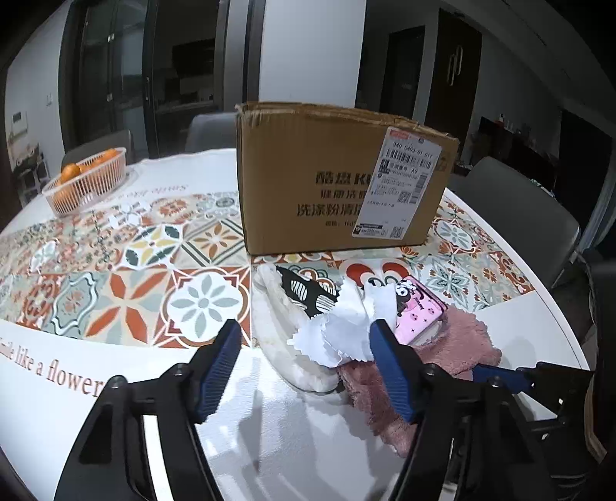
Is the spot at (460, 330) nearer the camera than the white cloth at (343, 331) is?
No
ok so the open cardboard box at (339, 180) and the spot at (208, 93), which one is further away from the camera in this shot
Tell me briefly.
The spot at (208, 93) is the more distant one.
Is the spot at (389, 278) set back farther from the camera than the spot at (251, 134)?
Yes
What distance separates the tiled-pattern runner at (127, 269) from the camera (mm)? Tell me briefly.
Somewhere near 222 millimetres.
How far from the camera would you say the spot at (474, 259) is (mm)? Tell me briefly.
Roughly 288 millimetres.
The open cardboard box at (339, 180) from the white cloth at (343, 331), distance (mm)? Tell me briefly.
~141 millimetres
Estimate how far from the lens the spot at (436, 114) is. Give it in mm. Tell me briefly.
1875 millimetres.
Checking: how far is the spot at (147, 157) from my camera right now (mm)? Tell me briefly.
Around 1267 millimetres.
